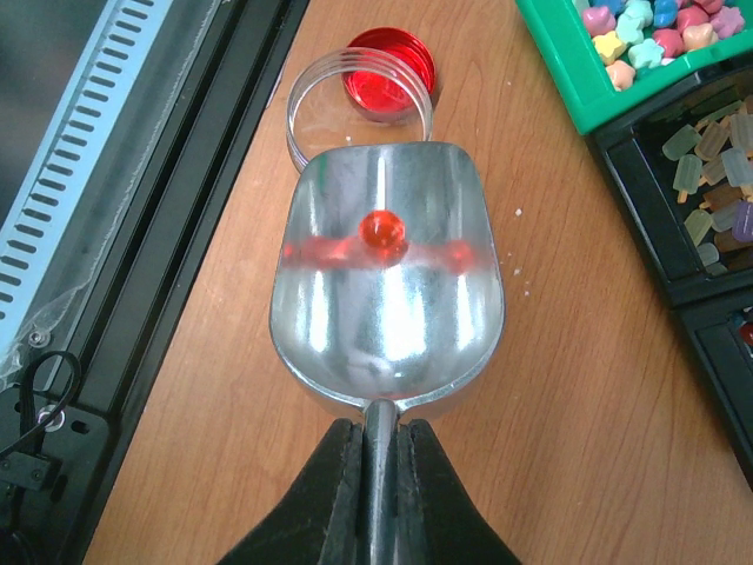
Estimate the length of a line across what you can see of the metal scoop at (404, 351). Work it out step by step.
Physical span ≈ 4.9 cm
Edges: (283, 359), (495, 346)
Span in pixels = √((495 - 283)² + (359 - 346)²) = 212 px
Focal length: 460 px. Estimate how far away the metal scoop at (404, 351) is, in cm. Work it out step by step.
Distance from the camera = focal length × physical span / span in pixels = 460 × 4.9 / 212 = 10.6 cm
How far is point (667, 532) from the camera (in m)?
0.288
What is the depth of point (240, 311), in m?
0.293
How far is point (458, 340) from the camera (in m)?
0.109
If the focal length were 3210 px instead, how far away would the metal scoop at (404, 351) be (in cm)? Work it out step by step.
Distance from the camera = focal length × physical span / span in pixels = 3210 × 4.9 / 212 = 74.2 cm
